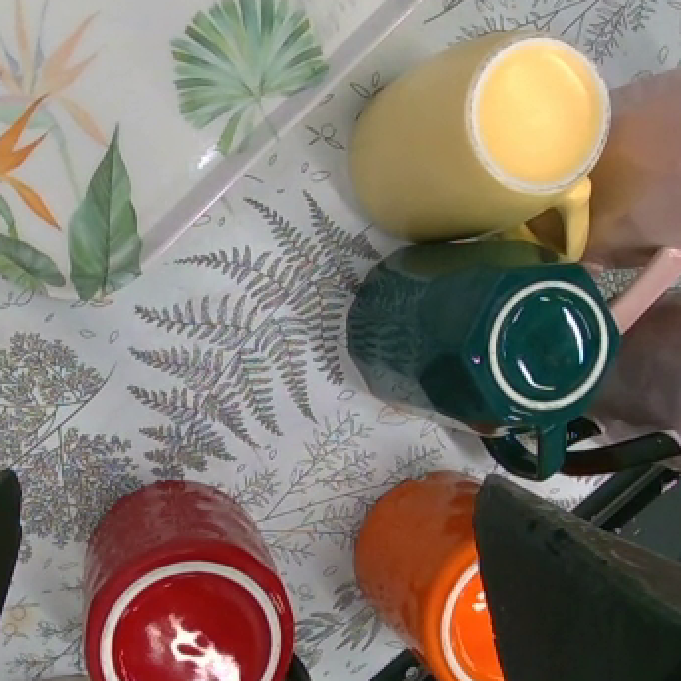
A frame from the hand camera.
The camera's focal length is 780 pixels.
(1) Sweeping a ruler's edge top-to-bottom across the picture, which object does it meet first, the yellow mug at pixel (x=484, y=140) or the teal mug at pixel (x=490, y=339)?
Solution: the yellow mug
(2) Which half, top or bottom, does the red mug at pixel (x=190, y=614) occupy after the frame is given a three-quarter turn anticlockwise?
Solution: top
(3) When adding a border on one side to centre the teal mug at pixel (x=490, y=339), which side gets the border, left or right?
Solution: right
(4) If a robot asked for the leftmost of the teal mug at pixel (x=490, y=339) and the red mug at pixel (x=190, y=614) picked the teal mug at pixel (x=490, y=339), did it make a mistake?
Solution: yes
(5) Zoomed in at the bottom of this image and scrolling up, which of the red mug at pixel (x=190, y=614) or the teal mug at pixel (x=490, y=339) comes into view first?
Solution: the red mug
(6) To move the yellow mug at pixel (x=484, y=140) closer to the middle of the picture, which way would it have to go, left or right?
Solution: left
